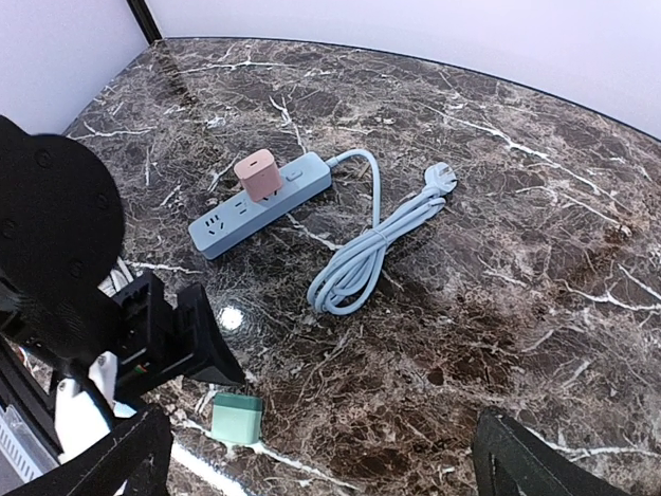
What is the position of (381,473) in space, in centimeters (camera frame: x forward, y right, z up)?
(27.3, 4.5, -19.7)

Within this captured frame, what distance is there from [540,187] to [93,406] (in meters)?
0.477

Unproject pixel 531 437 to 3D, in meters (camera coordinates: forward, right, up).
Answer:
(0.072, 0.050, -0.047)

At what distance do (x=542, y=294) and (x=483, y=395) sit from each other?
0.122 meters

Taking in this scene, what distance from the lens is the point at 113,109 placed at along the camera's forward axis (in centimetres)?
59.9

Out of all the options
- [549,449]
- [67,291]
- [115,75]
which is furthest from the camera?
[115,75]

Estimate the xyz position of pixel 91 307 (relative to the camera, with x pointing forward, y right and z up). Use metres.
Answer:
(0.159, -0.125, -0.031)

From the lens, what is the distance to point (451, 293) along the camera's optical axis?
0.346 metres

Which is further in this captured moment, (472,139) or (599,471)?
(472,139)

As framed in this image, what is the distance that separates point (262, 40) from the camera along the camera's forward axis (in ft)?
2.068

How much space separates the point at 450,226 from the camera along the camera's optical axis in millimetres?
381

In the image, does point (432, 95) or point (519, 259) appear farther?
point (432, 95)

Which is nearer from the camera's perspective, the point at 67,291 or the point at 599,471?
the point at 67,291

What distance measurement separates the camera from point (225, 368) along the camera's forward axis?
0.215m

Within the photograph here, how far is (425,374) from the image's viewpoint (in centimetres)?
31.2

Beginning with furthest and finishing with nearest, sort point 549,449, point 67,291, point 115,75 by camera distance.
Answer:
point 115,75, point 67,291, point 549,449

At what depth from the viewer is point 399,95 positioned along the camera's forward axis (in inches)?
19.47

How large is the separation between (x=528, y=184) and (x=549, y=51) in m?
0.252

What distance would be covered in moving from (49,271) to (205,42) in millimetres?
754

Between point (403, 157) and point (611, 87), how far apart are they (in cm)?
38.8

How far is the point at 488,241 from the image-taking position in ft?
1.205

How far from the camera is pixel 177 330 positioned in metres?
0.188

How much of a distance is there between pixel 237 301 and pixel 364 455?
0.199 m
